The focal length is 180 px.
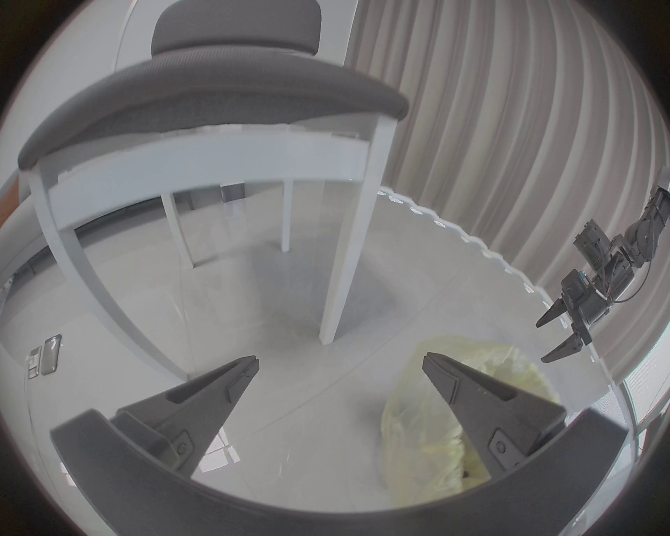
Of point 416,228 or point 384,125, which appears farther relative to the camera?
point 416,228

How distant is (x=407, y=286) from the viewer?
63.0 centimetres

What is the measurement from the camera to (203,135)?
0.294ft

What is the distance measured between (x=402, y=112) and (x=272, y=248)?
2.032ft

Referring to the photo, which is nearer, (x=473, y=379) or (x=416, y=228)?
(x=473, y=379)

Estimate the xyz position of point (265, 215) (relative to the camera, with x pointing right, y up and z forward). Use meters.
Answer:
(-0.350, 0.267, 0.857)

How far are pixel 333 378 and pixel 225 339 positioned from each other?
0.27 metres

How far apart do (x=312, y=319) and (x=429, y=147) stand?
4.757 feet

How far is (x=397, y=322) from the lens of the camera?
501 millimetres

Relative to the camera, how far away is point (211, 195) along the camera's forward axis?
0.98m

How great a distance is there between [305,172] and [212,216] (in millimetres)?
886

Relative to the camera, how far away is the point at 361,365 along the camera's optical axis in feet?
1.29

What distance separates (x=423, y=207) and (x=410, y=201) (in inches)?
5.13

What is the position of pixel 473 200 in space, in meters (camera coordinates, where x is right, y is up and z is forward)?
(0.968, 0.476, 1.021)

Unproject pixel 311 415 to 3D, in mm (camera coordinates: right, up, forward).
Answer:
(-47, -292, 296)

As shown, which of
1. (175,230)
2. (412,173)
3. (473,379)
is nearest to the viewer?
(473,379)

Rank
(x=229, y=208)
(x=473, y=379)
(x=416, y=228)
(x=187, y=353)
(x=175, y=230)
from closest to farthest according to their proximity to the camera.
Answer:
(x=473, y=379) → (x=187, y=353) → (x=175, y=230) → (x=229, y=208) → (x=416, y=228)

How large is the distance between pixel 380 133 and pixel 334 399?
447mm

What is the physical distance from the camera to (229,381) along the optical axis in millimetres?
67

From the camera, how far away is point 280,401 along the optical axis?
307mm

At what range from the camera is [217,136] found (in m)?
0.10

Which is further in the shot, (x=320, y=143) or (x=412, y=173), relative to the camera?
(x=412, y=173)

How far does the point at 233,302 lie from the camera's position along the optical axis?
461 millimetres
